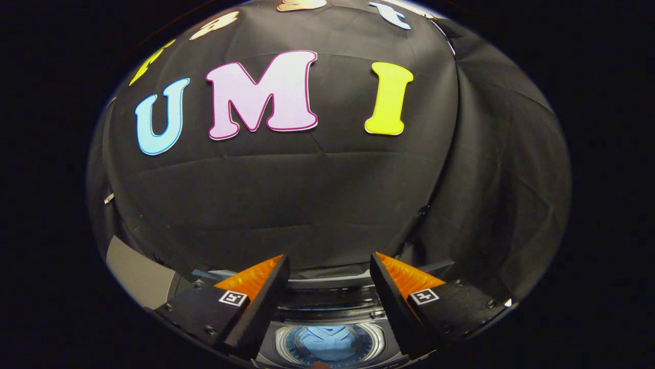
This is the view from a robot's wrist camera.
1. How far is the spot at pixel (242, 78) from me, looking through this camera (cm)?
30.3cm
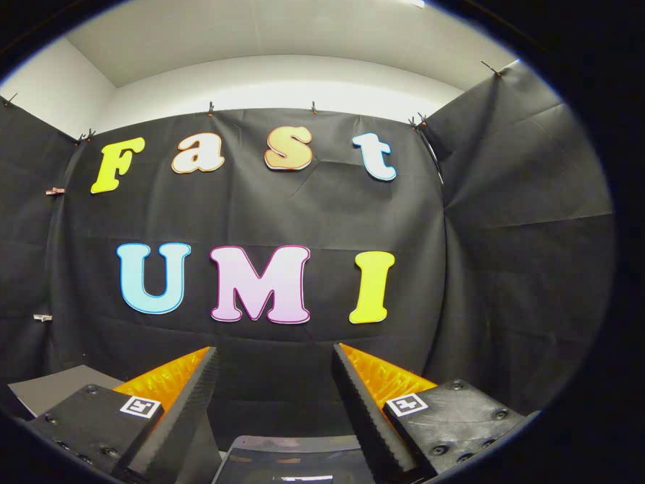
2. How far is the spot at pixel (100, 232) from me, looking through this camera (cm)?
49.6cm
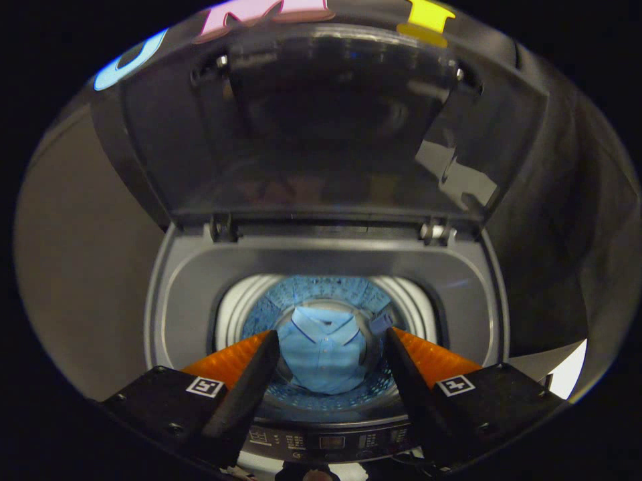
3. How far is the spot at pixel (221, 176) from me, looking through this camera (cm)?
18.2cm
